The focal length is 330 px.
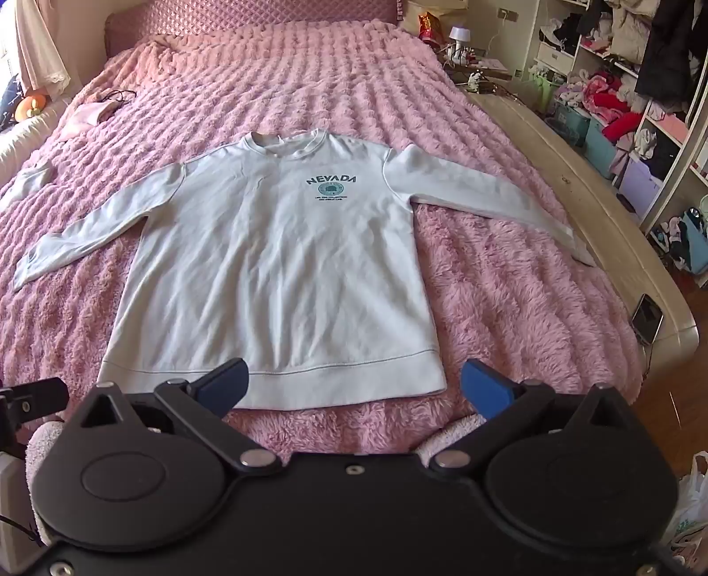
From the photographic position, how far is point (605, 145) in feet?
4.920

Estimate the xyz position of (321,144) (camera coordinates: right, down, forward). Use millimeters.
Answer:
(-78, -314, 693)

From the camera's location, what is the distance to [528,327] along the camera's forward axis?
0.399 meters

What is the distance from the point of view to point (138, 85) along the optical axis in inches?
46.80

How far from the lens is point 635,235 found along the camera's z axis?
2.231 ft

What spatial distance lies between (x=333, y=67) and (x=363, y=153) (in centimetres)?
82.7

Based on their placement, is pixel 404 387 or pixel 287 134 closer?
pixel 404 387

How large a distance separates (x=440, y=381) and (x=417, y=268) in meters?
0.174

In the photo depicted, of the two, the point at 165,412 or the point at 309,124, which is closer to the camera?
the point at 165,412

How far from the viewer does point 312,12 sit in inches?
58.63

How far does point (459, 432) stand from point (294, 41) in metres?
1.866

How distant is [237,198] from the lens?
1.852 ft

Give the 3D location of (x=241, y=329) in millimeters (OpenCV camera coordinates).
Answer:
(-149, 60, 408)

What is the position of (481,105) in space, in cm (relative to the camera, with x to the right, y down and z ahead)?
(50.1, -71.0, 110.1)

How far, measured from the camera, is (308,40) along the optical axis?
4.566ft

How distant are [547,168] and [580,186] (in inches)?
4.75

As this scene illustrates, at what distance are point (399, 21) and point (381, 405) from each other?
223.2 cm

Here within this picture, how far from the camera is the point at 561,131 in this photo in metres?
1.796

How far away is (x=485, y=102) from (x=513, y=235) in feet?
3.181

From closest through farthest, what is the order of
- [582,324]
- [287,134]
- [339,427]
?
[339,427] → [582,324] → [287,134]

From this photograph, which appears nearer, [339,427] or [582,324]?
[339,427]

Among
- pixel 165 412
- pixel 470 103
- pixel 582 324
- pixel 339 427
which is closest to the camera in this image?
pixel 165 412

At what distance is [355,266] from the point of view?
0.474 m
